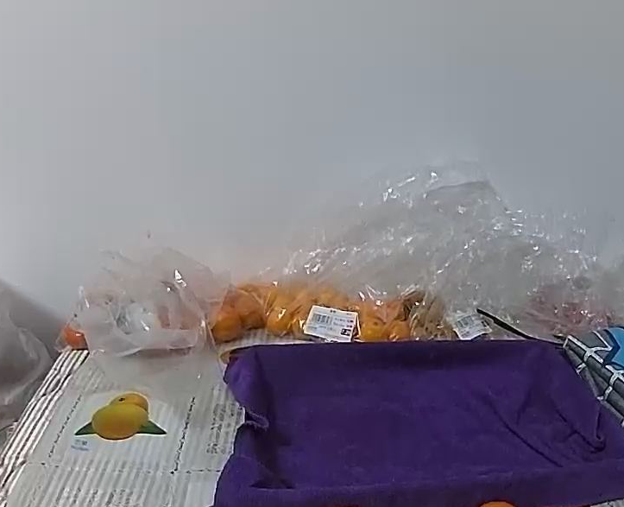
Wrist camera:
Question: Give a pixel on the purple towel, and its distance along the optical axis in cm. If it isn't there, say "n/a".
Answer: (431,416), 47.0 centimetres

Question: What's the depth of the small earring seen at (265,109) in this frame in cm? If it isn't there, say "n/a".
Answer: n/a

